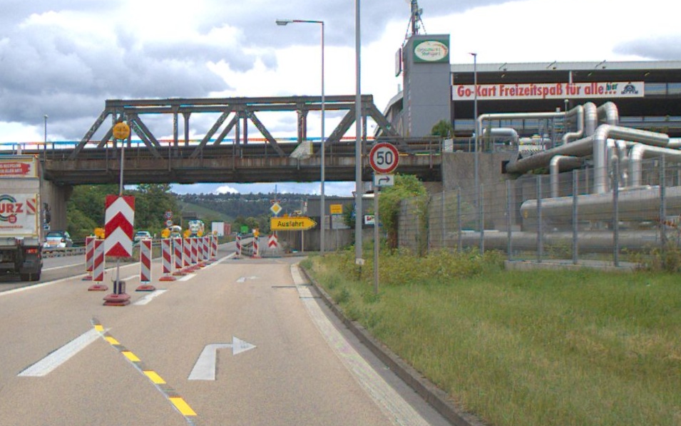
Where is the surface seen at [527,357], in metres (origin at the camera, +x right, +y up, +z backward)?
(1.89, -1.40, -12.04)

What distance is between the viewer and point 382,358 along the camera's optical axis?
14356 millimetres

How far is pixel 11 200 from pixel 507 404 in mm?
24937

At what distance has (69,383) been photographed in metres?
11.4

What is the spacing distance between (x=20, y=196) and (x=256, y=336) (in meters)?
16.8

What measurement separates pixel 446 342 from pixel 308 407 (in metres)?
3.88

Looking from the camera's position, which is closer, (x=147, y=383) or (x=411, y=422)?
(x=411, y=422)

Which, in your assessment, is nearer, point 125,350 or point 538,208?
point 125,350

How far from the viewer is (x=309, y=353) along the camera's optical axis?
14737 millimetres

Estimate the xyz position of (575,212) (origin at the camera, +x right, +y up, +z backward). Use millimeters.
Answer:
(5877, 9, -29804)

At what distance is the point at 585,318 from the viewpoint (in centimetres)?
1698

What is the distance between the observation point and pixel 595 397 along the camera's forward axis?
9.43 m

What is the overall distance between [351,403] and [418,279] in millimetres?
19457

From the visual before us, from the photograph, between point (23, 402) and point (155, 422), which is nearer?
point (155, 422)

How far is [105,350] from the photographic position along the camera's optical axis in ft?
47.8

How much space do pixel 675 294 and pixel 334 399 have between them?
9494 mm

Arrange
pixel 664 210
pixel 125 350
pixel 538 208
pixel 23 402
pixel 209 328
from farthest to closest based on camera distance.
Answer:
pixel 538 208 → pixel 664 210 → pixel 209 328 → pixel 125 350 → pixel 23 402

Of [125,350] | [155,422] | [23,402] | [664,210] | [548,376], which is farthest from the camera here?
[664,210]

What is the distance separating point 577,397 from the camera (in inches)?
363

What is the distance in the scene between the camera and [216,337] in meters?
16.7

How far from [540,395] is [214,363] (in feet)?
16.8

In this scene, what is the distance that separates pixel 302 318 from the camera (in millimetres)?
20736

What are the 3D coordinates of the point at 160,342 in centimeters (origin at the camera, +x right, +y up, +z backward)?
(-248, -171, -1574)
